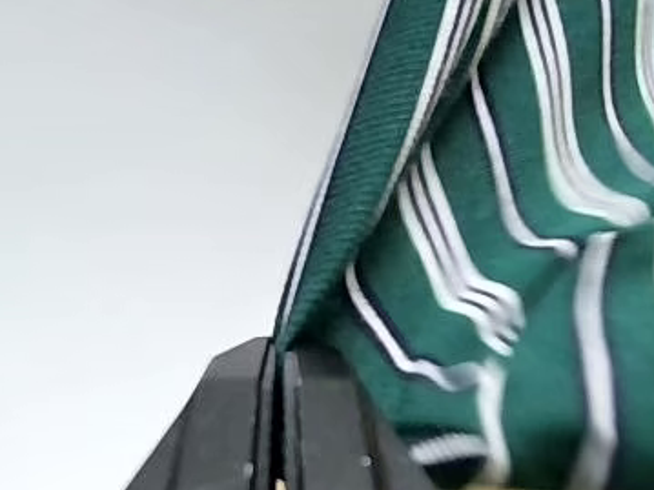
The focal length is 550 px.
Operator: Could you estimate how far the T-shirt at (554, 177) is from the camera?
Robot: The distance between the lens and the T-shirt at (554, 177) is 13 cm.
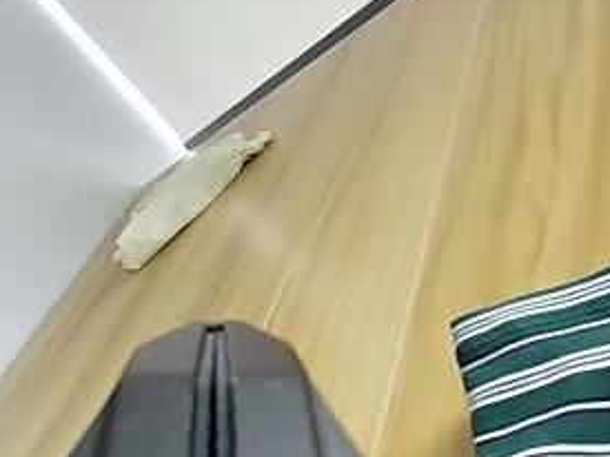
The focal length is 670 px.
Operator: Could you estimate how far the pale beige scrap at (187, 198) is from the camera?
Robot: The distance between the lens and the pale beige scrap at (187, 198) is 72 cm.
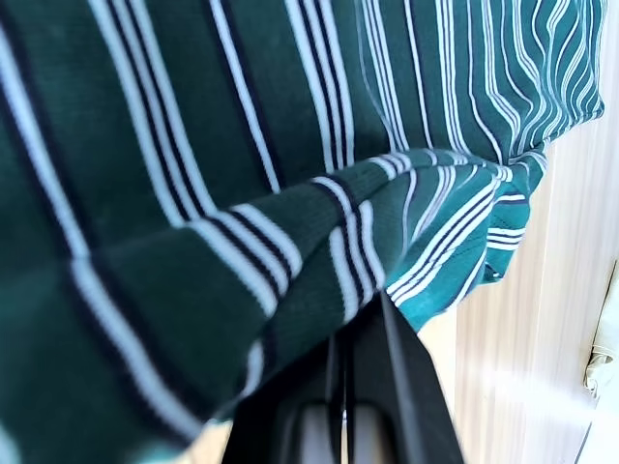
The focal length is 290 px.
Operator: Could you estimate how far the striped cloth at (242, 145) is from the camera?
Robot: The distance between the lens and the striped cloth at (242, 145) is 8 cm.
